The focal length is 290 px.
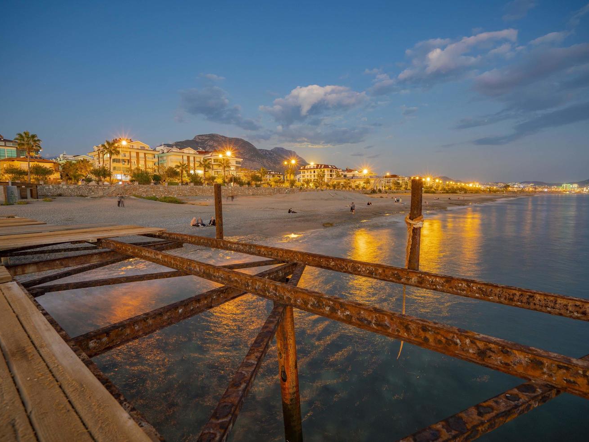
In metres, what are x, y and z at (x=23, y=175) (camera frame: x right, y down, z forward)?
(-58.54, -9.75, 62.53)

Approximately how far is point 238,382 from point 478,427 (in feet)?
6.04

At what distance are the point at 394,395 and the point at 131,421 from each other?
17.6 ft

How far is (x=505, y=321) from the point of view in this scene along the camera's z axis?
28.7ft

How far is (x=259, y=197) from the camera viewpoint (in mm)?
67997

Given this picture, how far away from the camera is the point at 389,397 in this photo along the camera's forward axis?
17.7 ft

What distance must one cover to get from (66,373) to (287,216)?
3254 cm

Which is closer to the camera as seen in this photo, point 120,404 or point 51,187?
point 120,404

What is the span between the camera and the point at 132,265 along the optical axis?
1271cm

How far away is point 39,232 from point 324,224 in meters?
22.7

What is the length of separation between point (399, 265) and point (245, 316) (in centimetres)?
925

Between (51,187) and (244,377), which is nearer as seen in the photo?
(244,377)

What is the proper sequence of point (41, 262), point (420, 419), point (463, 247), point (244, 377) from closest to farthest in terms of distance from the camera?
1. point (244, 377)
2. point (420, 419)
3. point (41, 262)
4. point (463, 247)

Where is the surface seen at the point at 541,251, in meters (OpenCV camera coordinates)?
(17.33, 2.15, 19.83)

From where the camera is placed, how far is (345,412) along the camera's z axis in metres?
4.99

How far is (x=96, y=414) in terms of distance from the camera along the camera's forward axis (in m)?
1.55

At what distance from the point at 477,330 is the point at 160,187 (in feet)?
208

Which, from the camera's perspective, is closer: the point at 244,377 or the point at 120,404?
the point at 120,404

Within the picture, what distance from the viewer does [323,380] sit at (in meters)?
5.72

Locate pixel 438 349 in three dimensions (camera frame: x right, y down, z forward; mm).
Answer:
(1116, 993, 2193)

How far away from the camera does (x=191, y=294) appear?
9.48m

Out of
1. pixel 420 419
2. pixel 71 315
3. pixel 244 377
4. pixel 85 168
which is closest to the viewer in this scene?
pixel 244 377

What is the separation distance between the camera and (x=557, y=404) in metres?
5.45
